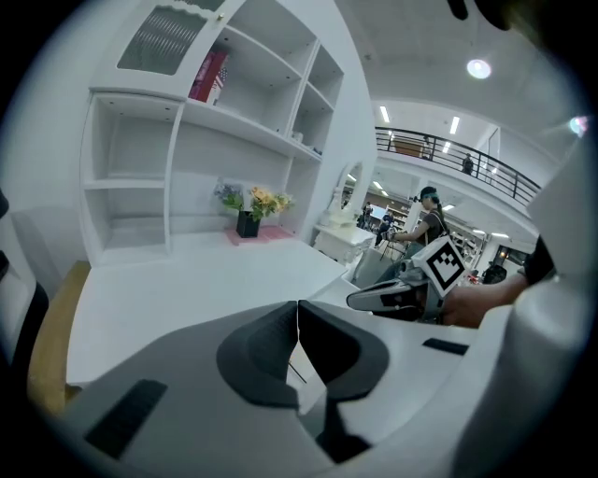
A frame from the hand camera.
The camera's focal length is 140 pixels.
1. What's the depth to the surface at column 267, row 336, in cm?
Close to 7.2 cm.
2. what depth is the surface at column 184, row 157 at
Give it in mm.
It's 482 mm away.
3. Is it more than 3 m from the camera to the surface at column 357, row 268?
No
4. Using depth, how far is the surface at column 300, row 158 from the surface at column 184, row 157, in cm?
65.3 cm
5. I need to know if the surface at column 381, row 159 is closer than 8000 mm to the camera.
Yes
